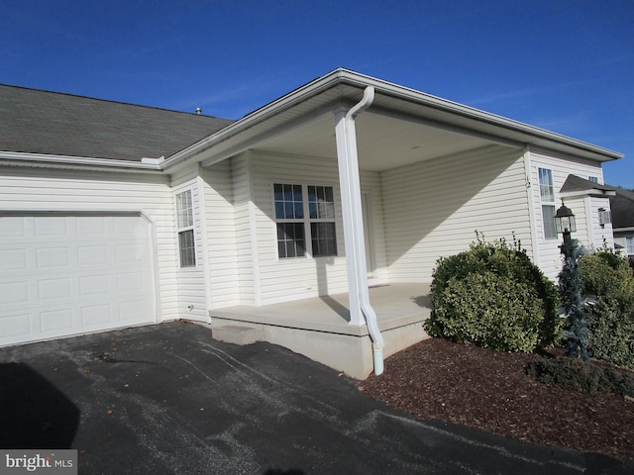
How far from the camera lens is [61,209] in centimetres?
773

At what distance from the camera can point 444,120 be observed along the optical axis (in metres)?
7.02

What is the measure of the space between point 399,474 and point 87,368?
440 cm

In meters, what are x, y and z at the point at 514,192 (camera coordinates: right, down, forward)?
(3.75, -0.86, 8.75)

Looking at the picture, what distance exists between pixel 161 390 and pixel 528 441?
377cm

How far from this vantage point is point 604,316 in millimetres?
6535

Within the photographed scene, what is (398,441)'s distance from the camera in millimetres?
3945

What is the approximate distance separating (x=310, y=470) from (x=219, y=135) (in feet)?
16.4

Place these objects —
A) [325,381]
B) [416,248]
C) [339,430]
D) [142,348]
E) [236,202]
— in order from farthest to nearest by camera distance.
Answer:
[416,248] → [236,202] → [142,348] → [325,381] → [339,430]

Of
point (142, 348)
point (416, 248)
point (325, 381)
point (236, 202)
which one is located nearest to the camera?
point (325, 381)

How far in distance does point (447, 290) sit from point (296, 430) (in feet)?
9.70

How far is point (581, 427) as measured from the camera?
12.9 ft

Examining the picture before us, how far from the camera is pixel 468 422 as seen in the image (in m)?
4.20

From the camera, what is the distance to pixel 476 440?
12.7 feet

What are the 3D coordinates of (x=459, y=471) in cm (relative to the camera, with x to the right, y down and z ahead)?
(106, 174, 343)

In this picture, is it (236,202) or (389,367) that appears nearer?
(389,367)

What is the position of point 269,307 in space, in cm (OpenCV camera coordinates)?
(-79, 117, 770)

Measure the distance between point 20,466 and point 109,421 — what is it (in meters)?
0.79

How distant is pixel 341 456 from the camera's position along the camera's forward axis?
12.2 ft

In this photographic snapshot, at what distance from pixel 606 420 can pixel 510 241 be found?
5.25 m

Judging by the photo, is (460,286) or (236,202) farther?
(236,202)

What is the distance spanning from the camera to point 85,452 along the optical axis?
151 inches

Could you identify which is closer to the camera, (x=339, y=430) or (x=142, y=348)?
(x=339, y=430)
